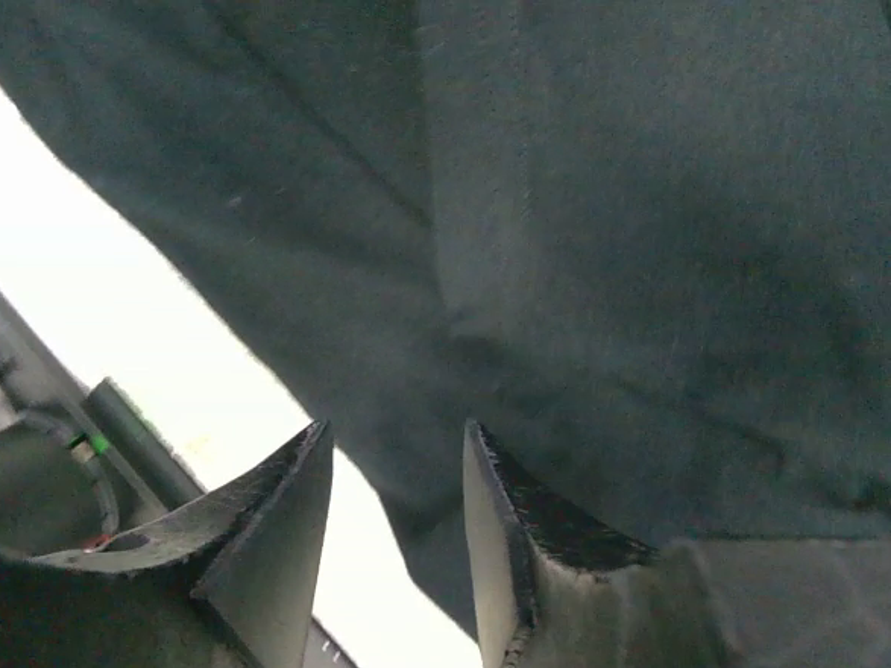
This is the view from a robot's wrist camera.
Measured from the fingertips, the black cloth at (589, 226) is 7.0 cm away.
